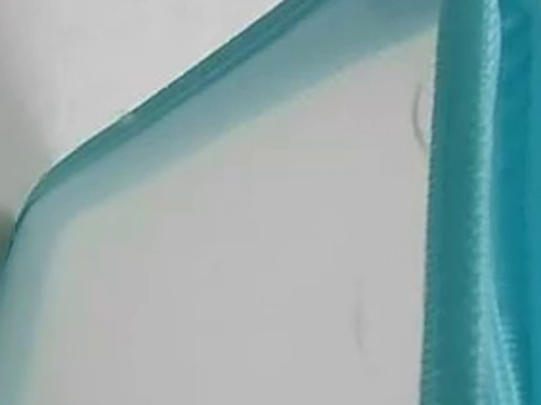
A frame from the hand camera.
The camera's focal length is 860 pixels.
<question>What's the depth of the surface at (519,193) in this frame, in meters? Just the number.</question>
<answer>0.152</answer>
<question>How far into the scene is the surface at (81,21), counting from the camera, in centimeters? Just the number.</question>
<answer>35.5</answer>
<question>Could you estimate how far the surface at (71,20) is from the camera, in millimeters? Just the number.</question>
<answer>354</answer>
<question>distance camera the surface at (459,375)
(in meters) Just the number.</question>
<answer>0.128</answer>
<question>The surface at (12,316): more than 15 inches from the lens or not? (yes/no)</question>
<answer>No</answer>
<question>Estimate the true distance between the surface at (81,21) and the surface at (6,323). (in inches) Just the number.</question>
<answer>5.2</answer>
